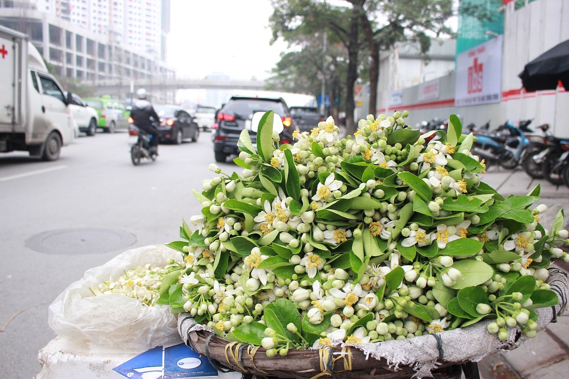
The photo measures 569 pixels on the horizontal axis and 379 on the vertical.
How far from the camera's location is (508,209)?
1552 mm

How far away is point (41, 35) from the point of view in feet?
153

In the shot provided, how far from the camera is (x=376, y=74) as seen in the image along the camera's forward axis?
20.0 meters

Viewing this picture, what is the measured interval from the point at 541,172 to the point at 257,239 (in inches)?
337

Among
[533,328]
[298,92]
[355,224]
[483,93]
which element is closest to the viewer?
[533,328]

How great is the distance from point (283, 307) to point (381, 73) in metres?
42.1

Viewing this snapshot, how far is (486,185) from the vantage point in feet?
5.65

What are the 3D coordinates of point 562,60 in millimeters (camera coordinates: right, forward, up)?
(3315, 5340, 1544)

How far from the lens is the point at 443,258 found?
4.52 ft

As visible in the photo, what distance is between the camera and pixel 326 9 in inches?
786

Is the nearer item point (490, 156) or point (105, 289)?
point (105, 289)

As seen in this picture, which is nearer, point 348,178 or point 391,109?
point 348,178

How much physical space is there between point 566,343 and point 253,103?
9.22 m

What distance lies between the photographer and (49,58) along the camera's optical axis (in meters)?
50.3

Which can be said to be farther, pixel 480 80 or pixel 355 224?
pixel 480 80

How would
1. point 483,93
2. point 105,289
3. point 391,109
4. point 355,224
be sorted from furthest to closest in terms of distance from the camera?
point 391,109, point 483,93, point 105,289, point 355,224

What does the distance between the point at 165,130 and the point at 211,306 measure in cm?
1554

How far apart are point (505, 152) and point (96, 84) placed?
69299 mm

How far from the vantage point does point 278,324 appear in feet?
4.56

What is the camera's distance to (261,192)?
1676 millimetres

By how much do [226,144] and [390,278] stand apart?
9833 millimetres

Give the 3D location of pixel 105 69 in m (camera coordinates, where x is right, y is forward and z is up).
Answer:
(-29.87, 74.50, 20.00)

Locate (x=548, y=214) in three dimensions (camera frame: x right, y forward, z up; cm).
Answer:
(294, 498, -28)
